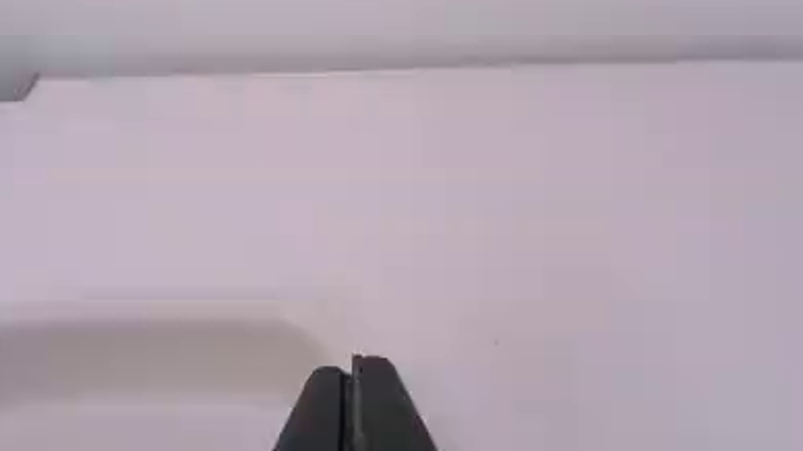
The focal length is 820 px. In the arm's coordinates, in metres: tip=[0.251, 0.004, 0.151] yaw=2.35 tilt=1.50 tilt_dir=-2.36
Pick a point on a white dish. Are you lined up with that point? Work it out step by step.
White dish: at (38, 435)
Going straight down, the gripper lands: below the picture
Error right in the picture ≈ -0.127 m
Error up in the picture ≈ 0.144 m
Picture right, in the arm's axes = (cos(yaw), sin(yaw)) = (cos(2.35), sin(2.35)) = (-0.703, 0.711)
Picture up, in the arm's axes = (-sin(yaw), cos(yaw)) = (-0.711, -0.703)
Move = error right × picture right + error up × picture up = -0.127 × (-0.703, 0.711) + 0.144 × (-0.711, -0.703) = (-0.013, -0.192) m
Goal = tip + move = (0.251, 0.004) + (-0.013, -0.192) = (0.238, -0.188) m
Length of the move = √((-0.013)² + (-0.192)²) = 0.192 m
Lined up (within 0.02 m)? 0.192 ≥ 0.02, so no
